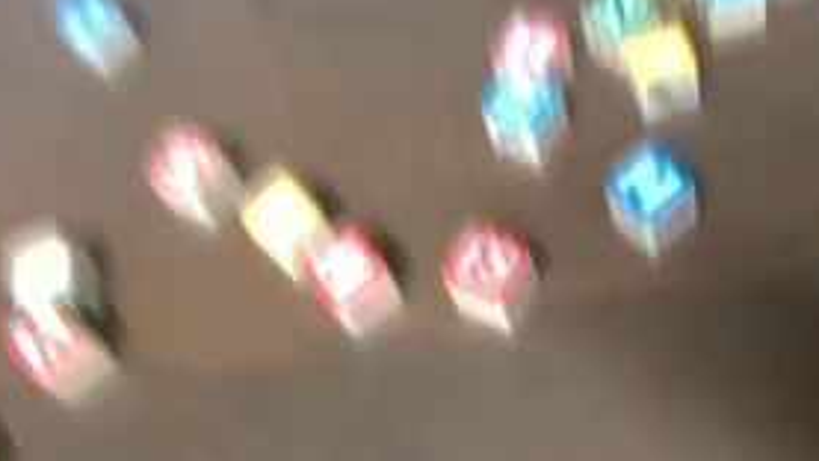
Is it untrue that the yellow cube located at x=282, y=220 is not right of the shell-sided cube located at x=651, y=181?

no

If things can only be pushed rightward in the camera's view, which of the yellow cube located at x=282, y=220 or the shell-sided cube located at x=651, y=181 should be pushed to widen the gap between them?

the shell-sided cube

